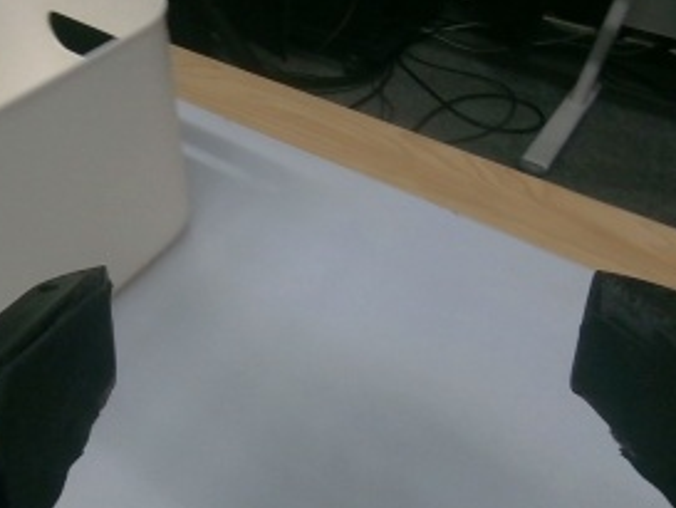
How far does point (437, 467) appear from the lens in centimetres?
26.4

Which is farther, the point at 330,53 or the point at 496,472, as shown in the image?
the point at 330,53

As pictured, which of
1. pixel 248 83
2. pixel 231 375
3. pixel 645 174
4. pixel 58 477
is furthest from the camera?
pixel 645 174

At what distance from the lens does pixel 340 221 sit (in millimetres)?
368

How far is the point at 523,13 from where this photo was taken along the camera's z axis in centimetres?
154.4

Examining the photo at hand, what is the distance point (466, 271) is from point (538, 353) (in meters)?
0.065

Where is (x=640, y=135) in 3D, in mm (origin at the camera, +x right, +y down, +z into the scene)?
(832, -329, 1576)

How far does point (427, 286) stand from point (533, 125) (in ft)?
4.582

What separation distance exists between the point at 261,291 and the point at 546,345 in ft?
0.546

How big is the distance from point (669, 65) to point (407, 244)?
1875 millimetres

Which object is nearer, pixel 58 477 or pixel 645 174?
pixel 58 477

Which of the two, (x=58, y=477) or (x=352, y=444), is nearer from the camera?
(x=58, y=477)

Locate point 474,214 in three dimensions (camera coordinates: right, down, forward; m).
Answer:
(0.101, -0.029, 0.414)

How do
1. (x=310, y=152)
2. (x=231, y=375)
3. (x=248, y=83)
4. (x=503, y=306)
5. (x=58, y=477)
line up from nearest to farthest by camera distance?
(x=58, y=477) < (x=231, y=375) < (x=503, y=306) < (x=310, y=152) < (x=248, y=83)

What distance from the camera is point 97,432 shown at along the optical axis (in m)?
0.257

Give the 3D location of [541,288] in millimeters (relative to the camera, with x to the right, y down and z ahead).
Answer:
(123, 21, 342)

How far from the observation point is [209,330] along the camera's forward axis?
0.990ft

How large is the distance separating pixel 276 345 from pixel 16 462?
24.2cm

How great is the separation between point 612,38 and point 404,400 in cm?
151.4

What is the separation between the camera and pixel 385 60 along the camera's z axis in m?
1.719

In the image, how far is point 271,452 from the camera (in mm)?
260

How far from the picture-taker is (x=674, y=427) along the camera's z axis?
74 millimetres

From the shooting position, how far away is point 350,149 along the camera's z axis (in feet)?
1.503
